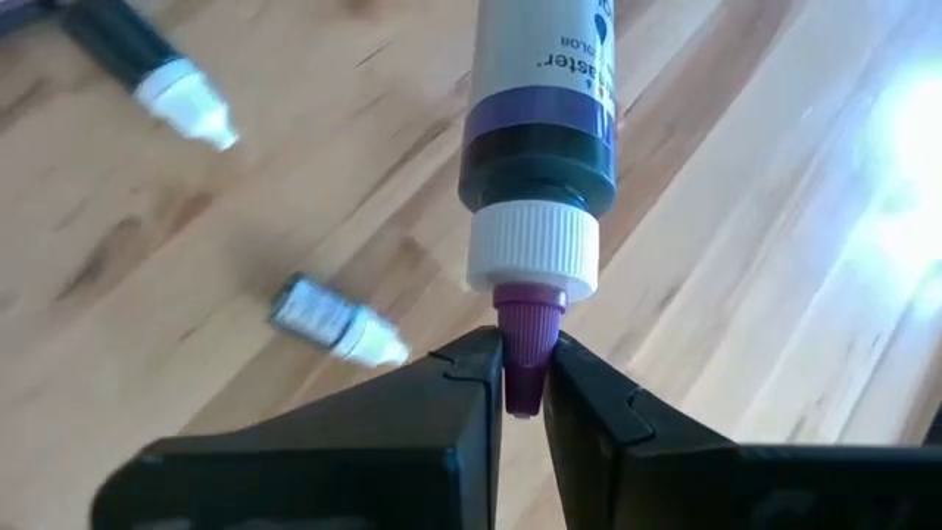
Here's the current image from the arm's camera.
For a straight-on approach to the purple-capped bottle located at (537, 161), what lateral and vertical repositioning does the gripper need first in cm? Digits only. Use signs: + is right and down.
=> (0.1, -4.2)
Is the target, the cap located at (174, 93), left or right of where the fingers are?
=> left
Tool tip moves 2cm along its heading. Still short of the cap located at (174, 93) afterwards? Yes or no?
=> Yes
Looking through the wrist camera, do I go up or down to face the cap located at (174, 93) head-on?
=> up
